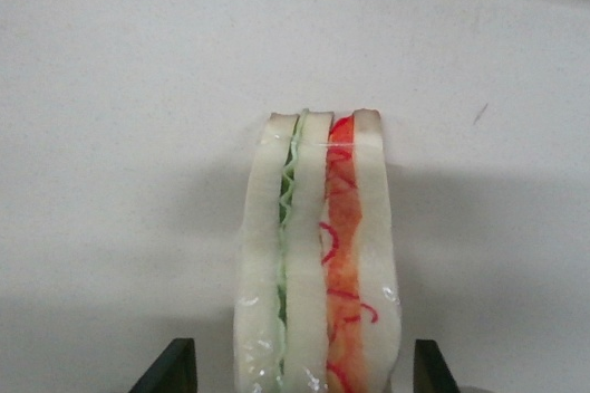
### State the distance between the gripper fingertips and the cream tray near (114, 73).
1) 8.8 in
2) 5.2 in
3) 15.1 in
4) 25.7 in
2

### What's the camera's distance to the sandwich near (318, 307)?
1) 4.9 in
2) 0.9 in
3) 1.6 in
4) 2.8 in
1

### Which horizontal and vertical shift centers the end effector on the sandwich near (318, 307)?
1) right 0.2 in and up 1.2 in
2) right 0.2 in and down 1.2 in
1

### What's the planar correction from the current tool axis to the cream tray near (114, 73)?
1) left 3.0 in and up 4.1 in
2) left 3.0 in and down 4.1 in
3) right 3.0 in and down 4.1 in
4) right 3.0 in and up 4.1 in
1

